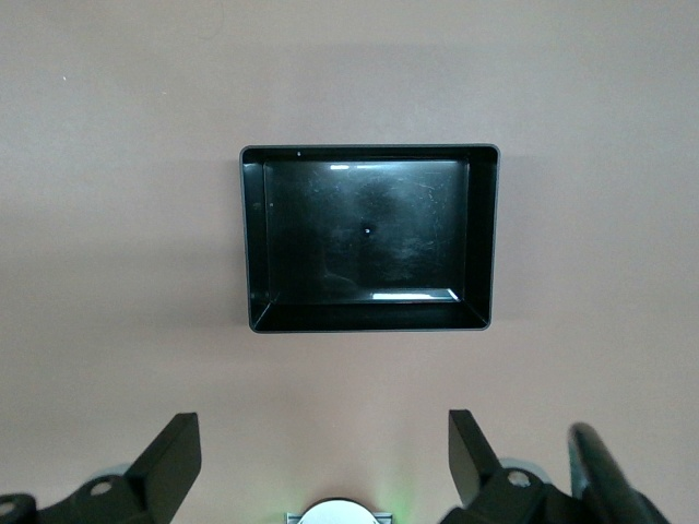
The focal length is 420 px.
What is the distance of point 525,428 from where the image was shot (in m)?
0.70

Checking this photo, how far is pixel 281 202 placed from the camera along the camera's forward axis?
63.2 centimetres

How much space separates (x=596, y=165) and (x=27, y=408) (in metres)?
0.98

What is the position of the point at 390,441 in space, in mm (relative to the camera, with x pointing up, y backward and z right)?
(-299, -707, 64)

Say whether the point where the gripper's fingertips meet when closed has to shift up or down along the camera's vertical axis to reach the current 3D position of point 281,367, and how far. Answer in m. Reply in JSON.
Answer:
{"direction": "down", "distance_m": 0.108}

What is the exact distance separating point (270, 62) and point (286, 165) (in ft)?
0.47

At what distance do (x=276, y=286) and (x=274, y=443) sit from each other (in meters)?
0.27

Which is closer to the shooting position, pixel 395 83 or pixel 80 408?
pixel 395 83

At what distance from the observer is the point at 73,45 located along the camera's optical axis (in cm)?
58.7

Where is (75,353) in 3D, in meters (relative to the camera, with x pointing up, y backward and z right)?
(-0.144, -0.674, -0.445)

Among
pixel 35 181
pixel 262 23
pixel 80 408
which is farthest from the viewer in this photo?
pixel 80 408

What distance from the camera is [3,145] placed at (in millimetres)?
612

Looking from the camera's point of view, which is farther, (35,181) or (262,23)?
(35,181)

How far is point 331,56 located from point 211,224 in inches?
11.82

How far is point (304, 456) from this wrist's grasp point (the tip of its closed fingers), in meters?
0.61

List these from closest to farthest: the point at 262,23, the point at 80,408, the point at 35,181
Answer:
the point at 262,23 < the point at 35,181 < the point at 80,408

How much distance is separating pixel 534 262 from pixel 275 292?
15.89 inches

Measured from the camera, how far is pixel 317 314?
620 millimetres

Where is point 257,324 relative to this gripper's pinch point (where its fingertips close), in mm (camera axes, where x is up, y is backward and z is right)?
(-23, -411, -118)

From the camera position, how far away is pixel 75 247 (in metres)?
0.64

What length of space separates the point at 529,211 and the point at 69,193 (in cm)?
69.1

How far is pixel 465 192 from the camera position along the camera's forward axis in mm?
631

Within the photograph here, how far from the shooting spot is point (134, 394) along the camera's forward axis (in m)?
0.69

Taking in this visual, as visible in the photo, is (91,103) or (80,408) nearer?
(91,103)

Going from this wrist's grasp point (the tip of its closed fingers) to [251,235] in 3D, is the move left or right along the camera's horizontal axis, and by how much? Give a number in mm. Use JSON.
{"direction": "left", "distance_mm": 125}

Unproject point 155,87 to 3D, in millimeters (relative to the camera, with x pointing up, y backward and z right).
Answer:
(252, -599, -281)

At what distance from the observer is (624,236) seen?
25.31 inches
